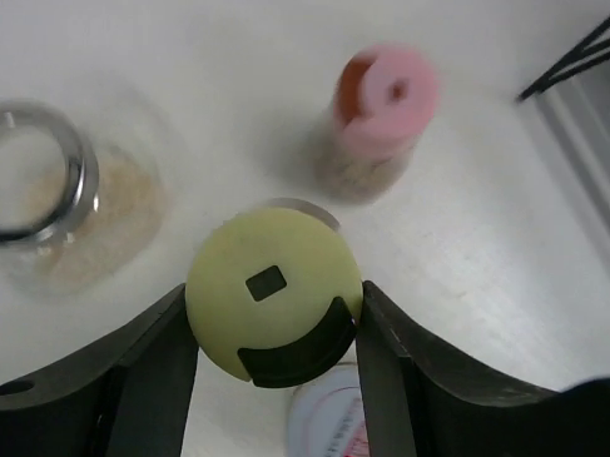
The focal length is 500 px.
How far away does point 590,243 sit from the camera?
13.07 inches

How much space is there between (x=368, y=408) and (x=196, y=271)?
55mm

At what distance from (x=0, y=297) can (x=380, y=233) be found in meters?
0.247

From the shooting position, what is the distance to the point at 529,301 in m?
0.324

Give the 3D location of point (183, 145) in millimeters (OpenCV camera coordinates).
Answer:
(-81, -55, 329)

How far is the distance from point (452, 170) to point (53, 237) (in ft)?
0.807

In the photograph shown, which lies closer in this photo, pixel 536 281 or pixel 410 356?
pixel 410 356

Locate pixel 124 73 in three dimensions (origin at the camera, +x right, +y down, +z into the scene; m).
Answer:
(-0.123, -0.106, 0.334)

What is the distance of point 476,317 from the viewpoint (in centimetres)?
32.1

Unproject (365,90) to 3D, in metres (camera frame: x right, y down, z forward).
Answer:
(0.027, -0.063, 0.227)

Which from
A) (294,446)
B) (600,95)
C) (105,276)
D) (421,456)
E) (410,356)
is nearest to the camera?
(421,456)

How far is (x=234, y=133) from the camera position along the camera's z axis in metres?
0.332

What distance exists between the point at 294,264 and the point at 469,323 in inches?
8.89

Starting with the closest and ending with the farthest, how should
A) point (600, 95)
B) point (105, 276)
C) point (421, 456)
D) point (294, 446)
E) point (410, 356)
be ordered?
point (421, 456) < point (410, 356) < point (294, 446) < point (105, 276) < point (600, 95)

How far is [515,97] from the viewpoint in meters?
0.345

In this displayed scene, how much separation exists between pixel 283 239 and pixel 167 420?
0.169ft

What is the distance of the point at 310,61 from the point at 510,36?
0.144m

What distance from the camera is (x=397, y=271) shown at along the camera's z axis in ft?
1.061

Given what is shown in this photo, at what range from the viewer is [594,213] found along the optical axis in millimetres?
335

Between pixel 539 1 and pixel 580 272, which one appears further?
pixel 539 1

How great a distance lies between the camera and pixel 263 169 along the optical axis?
1.080ft

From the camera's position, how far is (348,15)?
34.8cm
